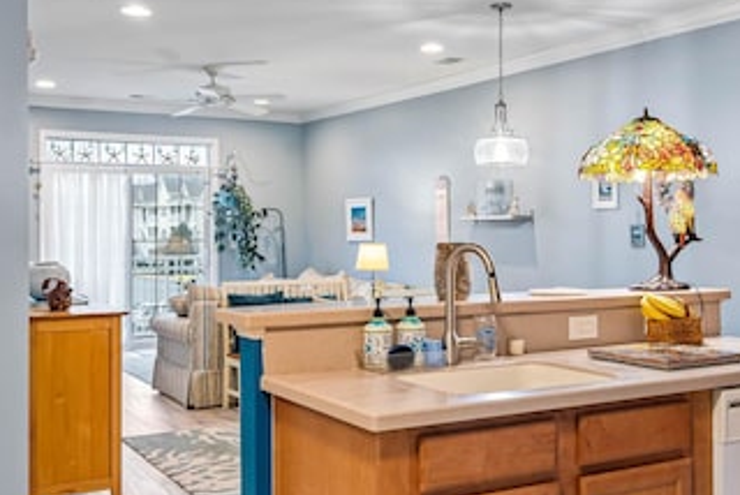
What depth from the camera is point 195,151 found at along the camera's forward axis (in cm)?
991

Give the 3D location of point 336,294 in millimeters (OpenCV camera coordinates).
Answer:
(-277, 407, 7686)

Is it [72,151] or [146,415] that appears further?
[72,151]

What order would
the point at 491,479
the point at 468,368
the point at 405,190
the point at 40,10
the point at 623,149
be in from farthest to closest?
the point at 405,190
the point at 40,10
the point at 623,149
the point at 468,368
the point at 491,479

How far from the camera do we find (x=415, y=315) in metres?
2.59

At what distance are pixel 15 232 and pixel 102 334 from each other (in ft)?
2.29

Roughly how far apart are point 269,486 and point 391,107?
6.60m

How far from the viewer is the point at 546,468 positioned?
85.2 inches

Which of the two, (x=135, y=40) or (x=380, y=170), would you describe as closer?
(x=135, y=40)

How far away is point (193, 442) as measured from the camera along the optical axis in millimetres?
5609

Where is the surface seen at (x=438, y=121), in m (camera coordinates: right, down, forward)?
(0.62, -1.13, 8.04)

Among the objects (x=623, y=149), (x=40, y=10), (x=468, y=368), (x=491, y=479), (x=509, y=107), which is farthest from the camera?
(x=509, y=107)

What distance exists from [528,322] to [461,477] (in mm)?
933

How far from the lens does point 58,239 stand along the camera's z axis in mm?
9285

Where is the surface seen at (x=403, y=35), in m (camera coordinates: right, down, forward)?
(0.24, -1.45, 6.14)

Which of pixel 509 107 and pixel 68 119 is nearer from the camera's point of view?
pixel 509 107

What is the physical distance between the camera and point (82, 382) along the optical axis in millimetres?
4143

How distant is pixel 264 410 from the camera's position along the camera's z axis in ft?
8.04

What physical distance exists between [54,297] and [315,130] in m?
6.15

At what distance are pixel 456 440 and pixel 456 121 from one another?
6000mm

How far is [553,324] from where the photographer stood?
2.93 m

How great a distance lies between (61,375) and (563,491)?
2.67 meters

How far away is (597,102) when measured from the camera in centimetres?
619
